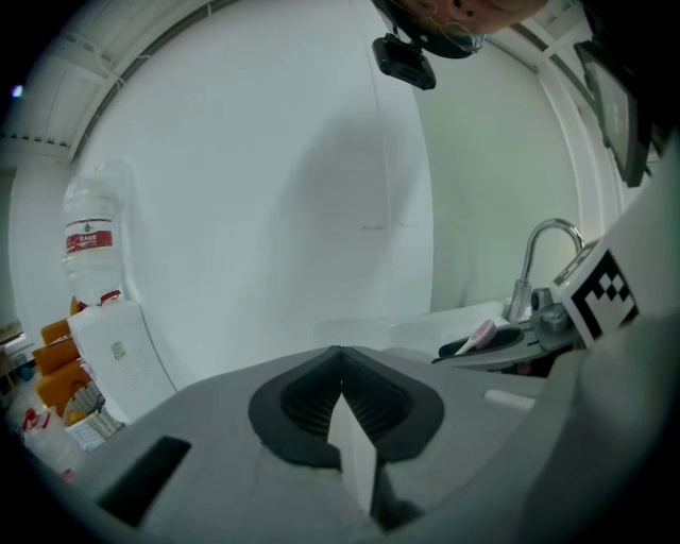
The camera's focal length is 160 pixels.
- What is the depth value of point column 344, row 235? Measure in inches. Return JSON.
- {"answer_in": 12.1}
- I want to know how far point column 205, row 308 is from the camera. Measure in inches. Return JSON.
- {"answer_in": 13.7}
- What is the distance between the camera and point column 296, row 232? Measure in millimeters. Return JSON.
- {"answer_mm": 310}
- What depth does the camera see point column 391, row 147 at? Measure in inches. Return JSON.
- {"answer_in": 10.9}
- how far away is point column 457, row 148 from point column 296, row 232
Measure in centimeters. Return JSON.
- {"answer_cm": 61.9}
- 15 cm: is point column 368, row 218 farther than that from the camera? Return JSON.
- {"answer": true}
